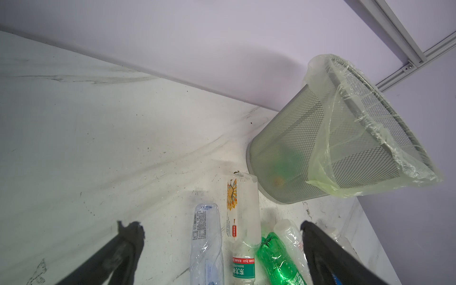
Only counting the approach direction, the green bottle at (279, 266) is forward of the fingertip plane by 4.4 in.
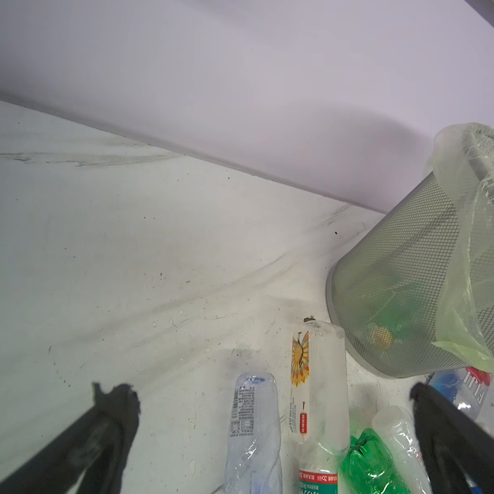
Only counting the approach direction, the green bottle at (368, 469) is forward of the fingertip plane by 4.4 in.
